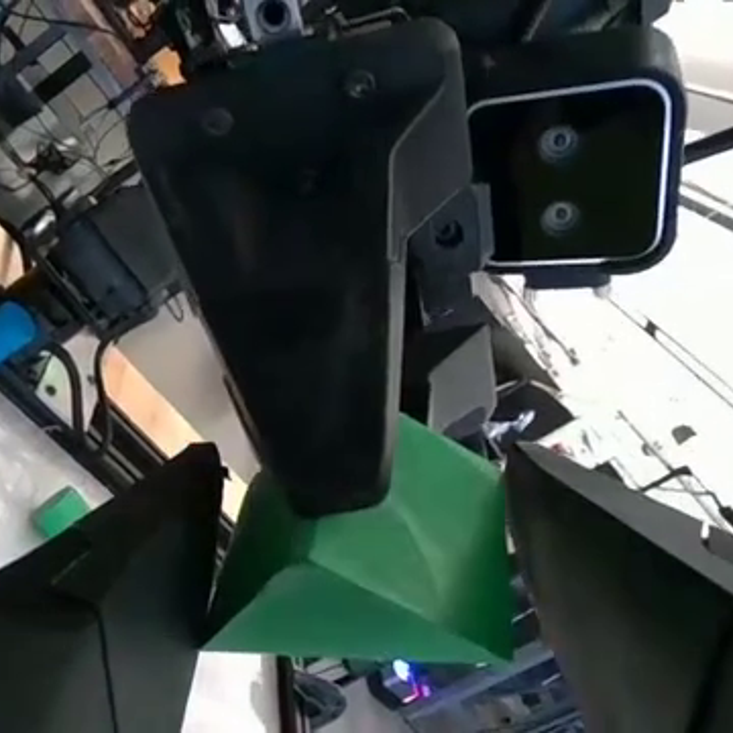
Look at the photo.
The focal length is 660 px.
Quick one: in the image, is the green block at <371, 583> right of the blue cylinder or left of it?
right

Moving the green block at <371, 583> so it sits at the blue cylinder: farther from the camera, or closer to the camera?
farther

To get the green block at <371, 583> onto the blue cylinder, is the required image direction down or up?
up

